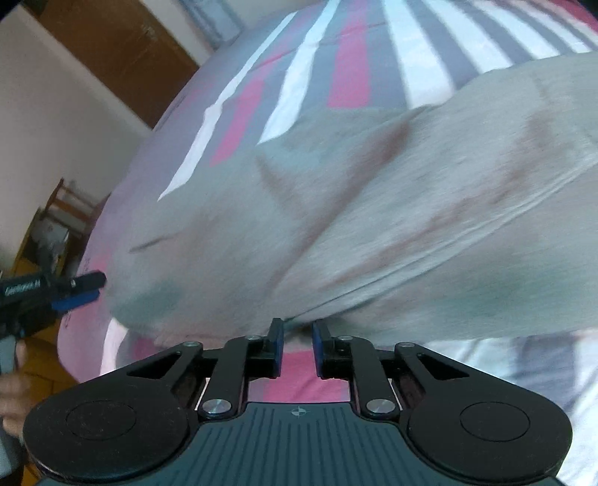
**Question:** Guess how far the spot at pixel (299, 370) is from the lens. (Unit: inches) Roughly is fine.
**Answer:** 6in

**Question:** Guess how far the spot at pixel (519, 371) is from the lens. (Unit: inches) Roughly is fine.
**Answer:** 4in

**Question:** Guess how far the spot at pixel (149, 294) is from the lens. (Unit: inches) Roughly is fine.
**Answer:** 9in

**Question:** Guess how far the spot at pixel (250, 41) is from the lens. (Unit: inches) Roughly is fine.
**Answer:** 31in

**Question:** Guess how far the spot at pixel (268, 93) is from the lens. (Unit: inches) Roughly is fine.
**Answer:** 16in

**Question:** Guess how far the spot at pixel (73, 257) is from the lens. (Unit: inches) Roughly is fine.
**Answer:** 59in

